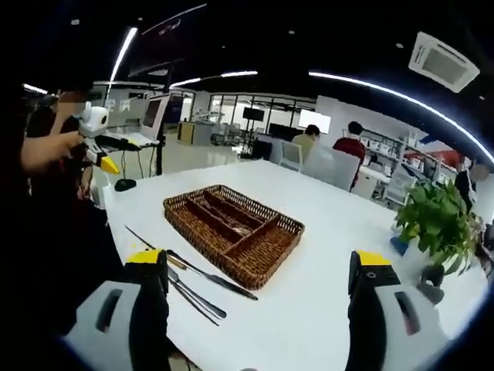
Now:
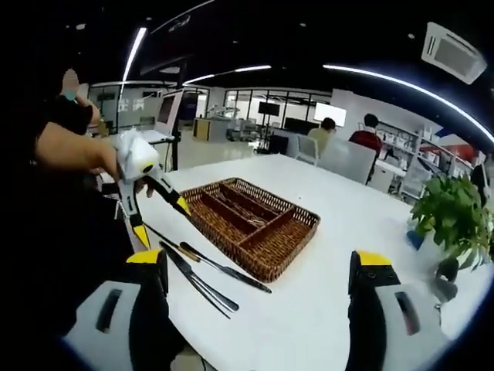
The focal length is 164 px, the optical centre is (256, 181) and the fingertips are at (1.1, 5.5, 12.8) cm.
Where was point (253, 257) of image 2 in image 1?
[239, 266]
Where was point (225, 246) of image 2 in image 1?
[210, 254]
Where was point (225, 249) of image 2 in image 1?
[211, 257]
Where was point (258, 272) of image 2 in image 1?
[245, 280]
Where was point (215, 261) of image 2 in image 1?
[202, 269]
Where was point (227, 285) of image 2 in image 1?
[214, 293]
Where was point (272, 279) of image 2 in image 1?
[258, 287]
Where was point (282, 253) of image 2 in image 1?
[267, 261]
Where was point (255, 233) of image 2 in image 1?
[240, 242]
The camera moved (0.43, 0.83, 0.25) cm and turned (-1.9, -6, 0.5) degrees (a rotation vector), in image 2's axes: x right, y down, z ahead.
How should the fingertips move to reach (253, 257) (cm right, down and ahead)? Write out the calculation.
Match in image 1: (239, 266)
Lens distortion: small
Corrected for the turn = (239, 266) rotated by (1.9, 6, -0.5) degrees = (257, 259)
Parallax in x = 257 - 253 = 4 px, too small to triangulate
Depth by eye ≈ 28.0 cm
Right of the camera ≈ -0.5 cm
Down from the camera ≈ 14.2 cm
From the fingertips = (right, down, depth) - fingertips = (-0.5, 14.2, 28.0) - (1.1, 5.5, 12.8) = (-1.6, 8.7, 15.2) cm
If I closed now, would that point be between the fingertips? no
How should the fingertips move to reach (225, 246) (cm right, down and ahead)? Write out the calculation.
Match in image 1: (210, 254)
Lens distortion: small
Corrected for the turn = (210, 254) rotated by (1.9, 6, -0.5) degrees = (229, 246)
Parallax in x = 229 - 225 = 4 px, too small to triangulate
Depth by eye ≈ 33.0 cm
Right of the camera ≈ -6.7 cm
Down from the camera ≈ 14.1 cm
From the fingertips = (right, down, depth) - fingertips = (-6.7, 14.1, 33.0) - (1.1, 5.5, 12.8) = (-7.8, 8.6, 20.2) cm
If I closed now, would that point be between the fingertips? no
